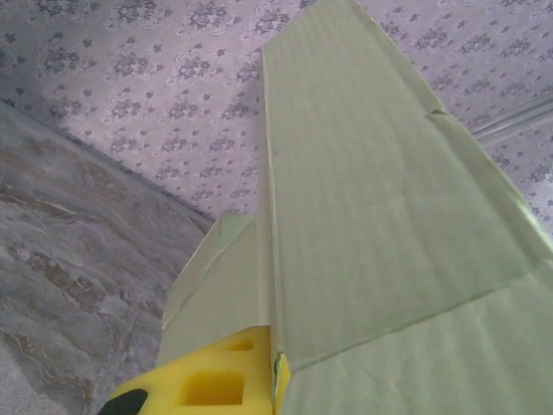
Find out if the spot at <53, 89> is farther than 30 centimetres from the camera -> yep
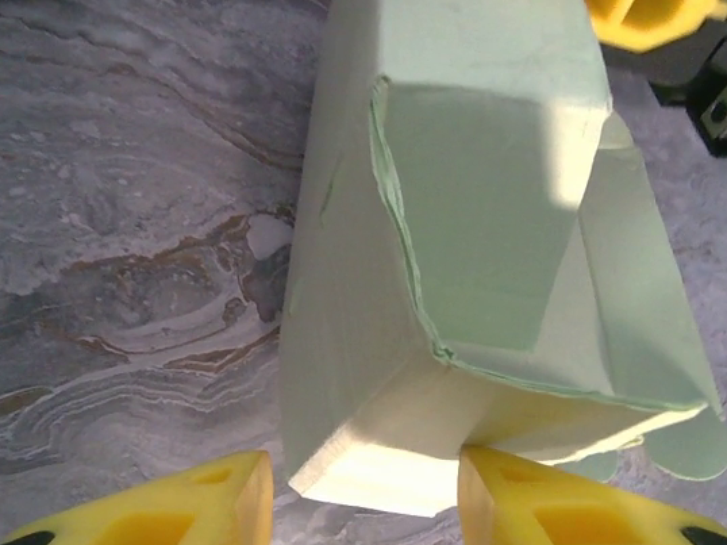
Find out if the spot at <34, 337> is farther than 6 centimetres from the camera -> yep
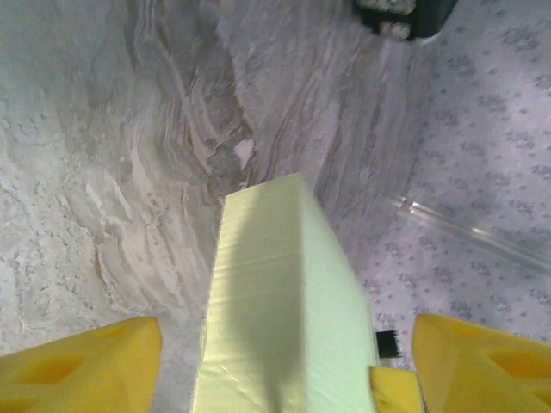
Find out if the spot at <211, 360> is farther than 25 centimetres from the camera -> nope
